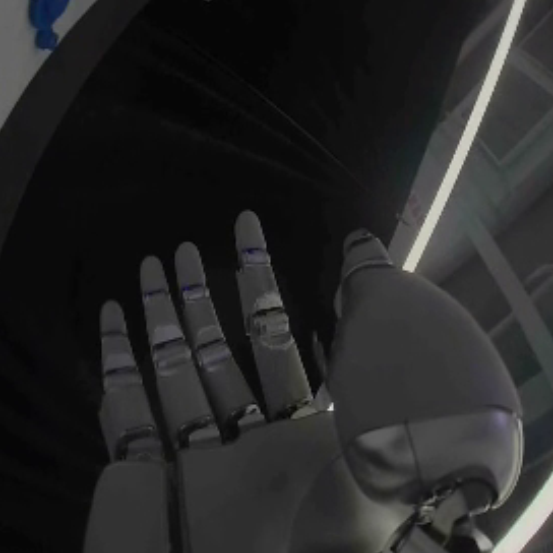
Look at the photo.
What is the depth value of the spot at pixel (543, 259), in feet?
4.7 ft

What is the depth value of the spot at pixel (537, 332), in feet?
4.7 ft

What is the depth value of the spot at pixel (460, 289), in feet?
6.6 ft

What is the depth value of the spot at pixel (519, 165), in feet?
5.3 ft

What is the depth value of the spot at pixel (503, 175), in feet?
5.5 ft

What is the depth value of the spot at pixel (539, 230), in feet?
4.8 ft

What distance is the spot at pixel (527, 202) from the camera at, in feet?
5.1 ft

